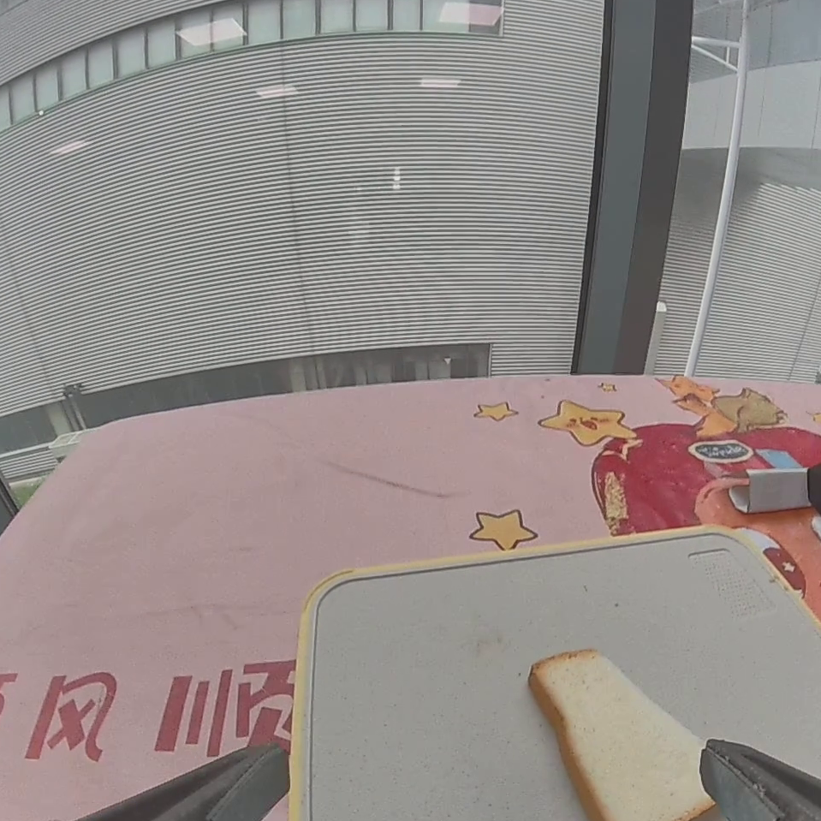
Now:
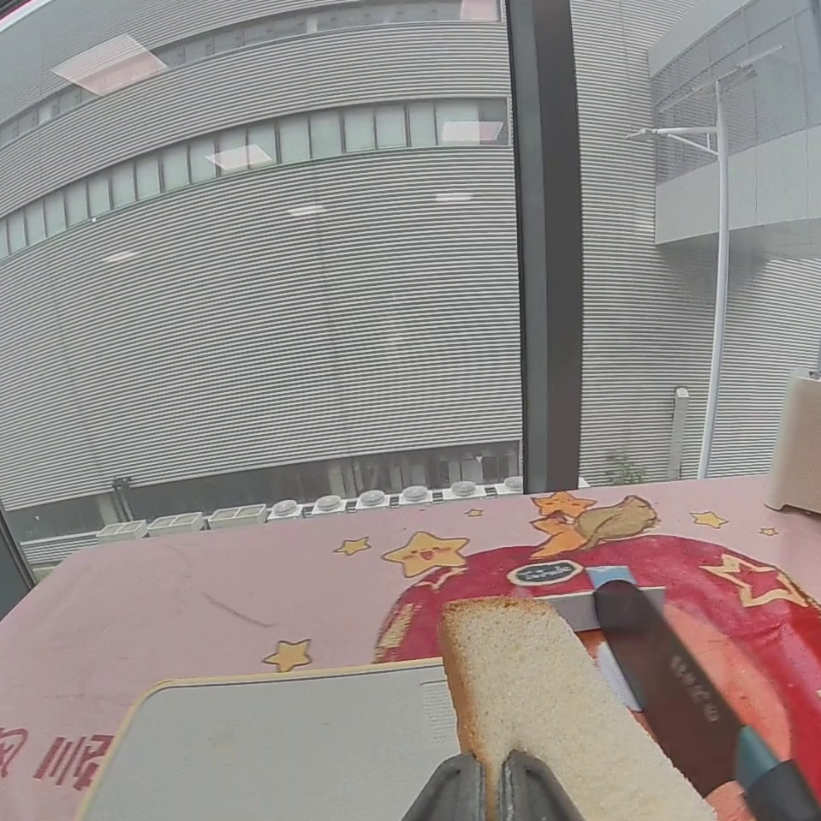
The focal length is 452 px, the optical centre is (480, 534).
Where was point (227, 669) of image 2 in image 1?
[426, 551]
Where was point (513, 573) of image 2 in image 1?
[692, 448]
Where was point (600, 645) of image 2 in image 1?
[815, 521]
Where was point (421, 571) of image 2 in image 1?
[595, 440]
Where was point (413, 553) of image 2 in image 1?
[573, 422]
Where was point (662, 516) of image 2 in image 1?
[785, 411]
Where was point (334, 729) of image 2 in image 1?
[630, 611]
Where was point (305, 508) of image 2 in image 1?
[341, 389]
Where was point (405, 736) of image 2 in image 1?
[711, 611]
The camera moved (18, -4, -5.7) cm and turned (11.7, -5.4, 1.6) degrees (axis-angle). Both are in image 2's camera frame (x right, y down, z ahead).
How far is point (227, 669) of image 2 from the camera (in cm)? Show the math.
In image 1: (426, 551)
Lens distortion: too large to triangulate
Depth ≈ 29.8 cm
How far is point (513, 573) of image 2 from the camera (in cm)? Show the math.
In image 1: (692, 448)
Lens distortion: too large to triangulate
Depth ≈ 40.7 cm
